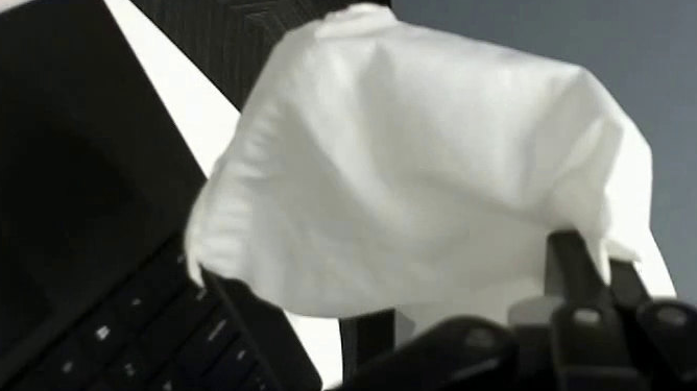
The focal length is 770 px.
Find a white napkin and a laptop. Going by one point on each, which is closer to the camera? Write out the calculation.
White napkin: pixel (433, 145), depth ≈ 16.5 cm
Laptop: pixel (16, 374), depth ≈ 26.3 cm
Depths: 16.5 < 26.3
Closer to the camera: white napkin
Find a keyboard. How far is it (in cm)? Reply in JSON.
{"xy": [150, 385], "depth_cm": 30.7}
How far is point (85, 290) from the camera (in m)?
0.29
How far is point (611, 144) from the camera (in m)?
0.16
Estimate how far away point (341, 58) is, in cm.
16.8
